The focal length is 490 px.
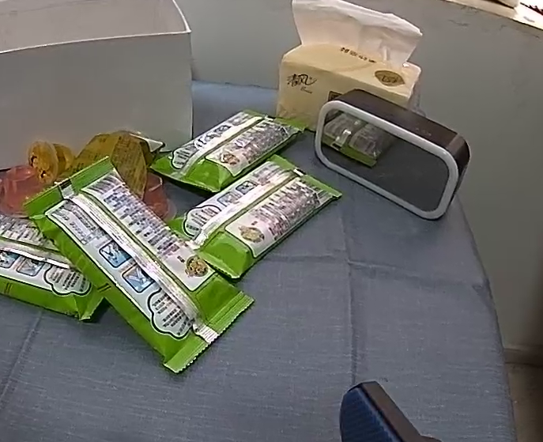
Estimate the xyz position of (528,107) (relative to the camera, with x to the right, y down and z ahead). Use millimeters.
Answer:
(401, -169, 653)

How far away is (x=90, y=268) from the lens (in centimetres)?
27.5

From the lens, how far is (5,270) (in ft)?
0.93

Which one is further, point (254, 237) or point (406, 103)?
point (406, 103)

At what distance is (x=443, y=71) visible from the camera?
0.64 metres

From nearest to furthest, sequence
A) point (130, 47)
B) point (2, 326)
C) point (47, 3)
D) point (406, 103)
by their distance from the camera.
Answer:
1. point (2, 326)
2. point (130, 47)
3. point (406, 103)
4. point (47, 3)

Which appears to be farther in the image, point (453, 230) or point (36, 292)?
point (453, 230)

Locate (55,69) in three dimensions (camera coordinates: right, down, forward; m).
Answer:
(-0.173, -0.130, 0.363)

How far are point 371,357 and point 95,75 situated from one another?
0.31m

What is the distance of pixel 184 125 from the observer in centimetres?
44.0

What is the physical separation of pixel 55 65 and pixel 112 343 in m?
0.24

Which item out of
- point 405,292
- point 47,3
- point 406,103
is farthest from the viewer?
point 47,3

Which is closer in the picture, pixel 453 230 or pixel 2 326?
pixel 2 326

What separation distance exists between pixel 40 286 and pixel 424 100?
1.886 feet

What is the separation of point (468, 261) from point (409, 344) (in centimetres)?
10.8

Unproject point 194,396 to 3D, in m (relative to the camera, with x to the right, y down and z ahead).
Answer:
(-0.039, 0.096, 0.251)

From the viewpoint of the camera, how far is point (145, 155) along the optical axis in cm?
37.8

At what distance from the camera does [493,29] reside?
1.954 feet

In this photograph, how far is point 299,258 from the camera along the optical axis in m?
0.35

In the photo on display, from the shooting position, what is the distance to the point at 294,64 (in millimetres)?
464

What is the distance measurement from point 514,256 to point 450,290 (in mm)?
567

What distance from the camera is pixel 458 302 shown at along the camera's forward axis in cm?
33.2

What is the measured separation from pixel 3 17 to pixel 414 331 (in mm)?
543
